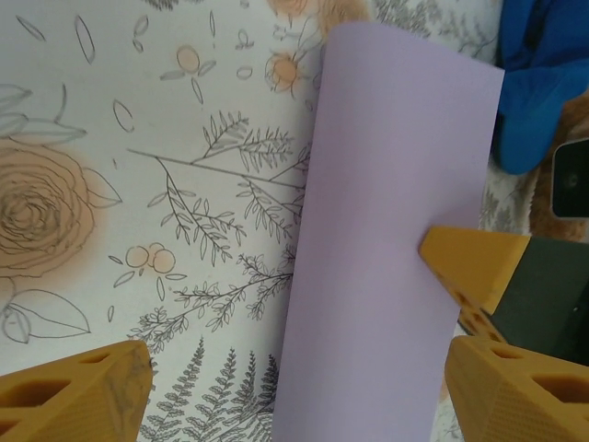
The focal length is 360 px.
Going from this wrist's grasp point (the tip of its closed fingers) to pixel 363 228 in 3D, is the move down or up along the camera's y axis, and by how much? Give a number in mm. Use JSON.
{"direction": "up", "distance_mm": 32}

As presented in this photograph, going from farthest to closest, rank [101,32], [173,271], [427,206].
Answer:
1. [427,206]
2. [173,271]
3. [101,32]

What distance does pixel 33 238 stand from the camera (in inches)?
4.35

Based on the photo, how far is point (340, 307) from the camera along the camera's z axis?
0.162 m

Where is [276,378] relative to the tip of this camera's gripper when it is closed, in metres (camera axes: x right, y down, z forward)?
(-0.009, 0.048, 0.096)

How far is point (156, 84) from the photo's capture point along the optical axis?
130 mm

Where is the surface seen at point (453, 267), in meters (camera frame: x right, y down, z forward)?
(0.069, 0.020, 0.154)

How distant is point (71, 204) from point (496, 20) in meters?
0.373

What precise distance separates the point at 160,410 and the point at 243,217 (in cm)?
8.6

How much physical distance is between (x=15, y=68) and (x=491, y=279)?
17.7 centimetres

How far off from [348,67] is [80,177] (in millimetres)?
114

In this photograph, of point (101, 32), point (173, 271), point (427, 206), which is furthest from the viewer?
point (427, 206)

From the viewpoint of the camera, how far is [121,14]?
119 millimetres

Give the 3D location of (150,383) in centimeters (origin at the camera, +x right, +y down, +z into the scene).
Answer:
(-3.7, 4.3, 9.5)

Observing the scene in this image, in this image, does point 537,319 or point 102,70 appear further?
point 537,319

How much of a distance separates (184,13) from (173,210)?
0.073 meters

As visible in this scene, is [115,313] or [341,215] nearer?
[115,313]

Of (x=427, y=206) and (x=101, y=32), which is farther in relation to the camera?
(x=427, y=206)

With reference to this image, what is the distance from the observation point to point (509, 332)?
14.4 cm

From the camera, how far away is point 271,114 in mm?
166

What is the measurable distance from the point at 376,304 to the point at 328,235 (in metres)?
0.038

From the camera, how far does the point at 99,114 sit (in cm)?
11.9

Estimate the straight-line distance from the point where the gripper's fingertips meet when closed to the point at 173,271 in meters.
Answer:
0.071

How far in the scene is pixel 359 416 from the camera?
171mm

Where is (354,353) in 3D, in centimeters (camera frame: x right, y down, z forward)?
(2.9, 6.0, 16.4)

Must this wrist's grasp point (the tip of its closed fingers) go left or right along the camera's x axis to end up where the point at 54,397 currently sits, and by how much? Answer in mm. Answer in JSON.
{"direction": "left", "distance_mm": 44}

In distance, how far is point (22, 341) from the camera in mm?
112
